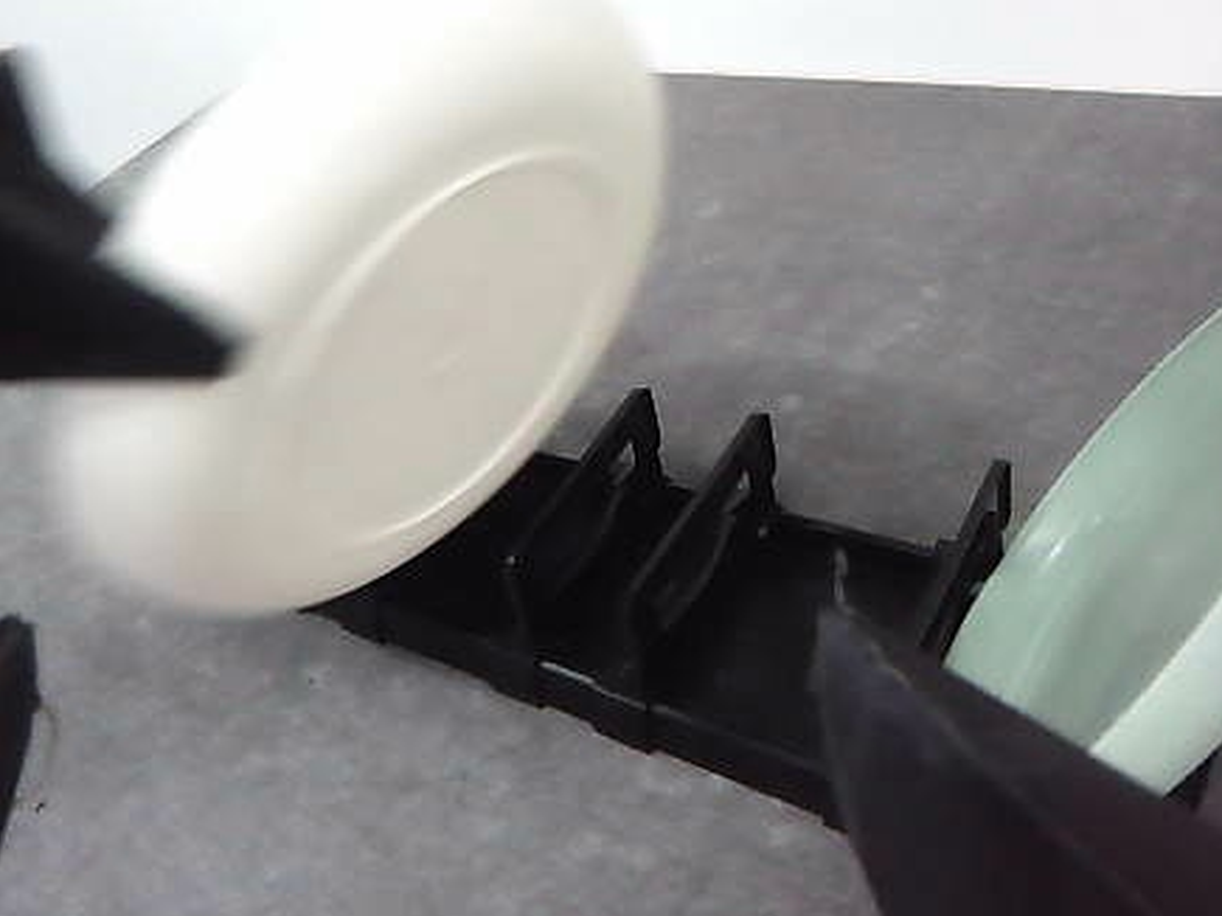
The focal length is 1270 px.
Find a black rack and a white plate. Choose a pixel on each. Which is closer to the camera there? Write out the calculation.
Black rack: pixel (709, 656), depth ≈ 48.3 cm
White plate: pixel (419, 200), depth ≈ 30.5 cm
Depths: 30.5 < 48.3
Answer: white plate
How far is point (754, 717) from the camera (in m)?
0.457
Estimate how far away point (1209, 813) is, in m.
0.391
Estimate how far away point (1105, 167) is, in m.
0.657
